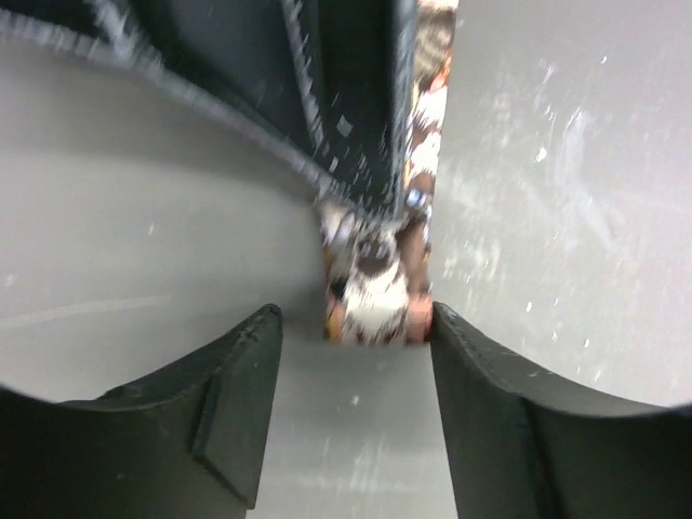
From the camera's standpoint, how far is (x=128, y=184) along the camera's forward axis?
144mm

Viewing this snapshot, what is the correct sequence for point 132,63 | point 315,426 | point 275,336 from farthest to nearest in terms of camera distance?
point 315,426, point 275,336, point 132,63

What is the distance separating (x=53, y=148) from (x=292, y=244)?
0.09 meters

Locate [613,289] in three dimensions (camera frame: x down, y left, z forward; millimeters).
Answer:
(11, -97, 154)

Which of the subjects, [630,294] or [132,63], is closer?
[132,63]

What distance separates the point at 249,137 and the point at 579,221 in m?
0.12

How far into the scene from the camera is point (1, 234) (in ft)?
0.48

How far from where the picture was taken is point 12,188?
0.470 feet

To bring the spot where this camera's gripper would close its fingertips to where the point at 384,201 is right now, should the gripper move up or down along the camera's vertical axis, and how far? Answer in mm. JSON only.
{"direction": "up", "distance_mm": 36}

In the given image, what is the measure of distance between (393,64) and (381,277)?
57mm

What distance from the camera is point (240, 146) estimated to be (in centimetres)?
14.4

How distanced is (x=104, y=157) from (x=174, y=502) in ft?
0.39

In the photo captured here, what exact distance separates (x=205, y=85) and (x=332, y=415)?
0.386 ft

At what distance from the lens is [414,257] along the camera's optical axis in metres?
0.13

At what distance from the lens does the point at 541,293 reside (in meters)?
0.15

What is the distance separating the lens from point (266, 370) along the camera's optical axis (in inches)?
4.89

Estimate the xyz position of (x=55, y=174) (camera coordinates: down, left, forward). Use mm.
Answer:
(-29, 101, 143)

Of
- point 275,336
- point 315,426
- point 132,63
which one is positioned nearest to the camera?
point 132,63

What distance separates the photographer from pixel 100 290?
0.487ft

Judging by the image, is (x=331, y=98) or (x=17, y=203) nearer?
(x=331, y=98)

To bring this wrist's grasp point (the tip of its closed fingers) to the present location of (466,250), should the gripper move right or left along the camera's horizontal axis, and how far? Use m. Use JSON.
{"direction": "right", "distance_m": 0.040}

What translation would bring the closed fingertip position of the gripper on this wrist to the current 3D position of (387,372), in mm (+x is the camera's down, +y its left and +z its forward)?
(22, -12, 6)

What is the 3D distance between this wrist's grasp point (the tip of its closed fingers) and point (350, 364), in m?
0.02

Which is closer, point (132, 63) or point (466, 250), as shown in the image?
point (132, 63)

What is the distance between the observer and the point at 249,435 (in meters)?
0.11

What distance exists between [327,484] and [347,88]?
14.0cm

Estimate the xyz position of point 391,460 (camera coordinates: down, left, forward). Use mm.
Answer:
(76, -15, 160)
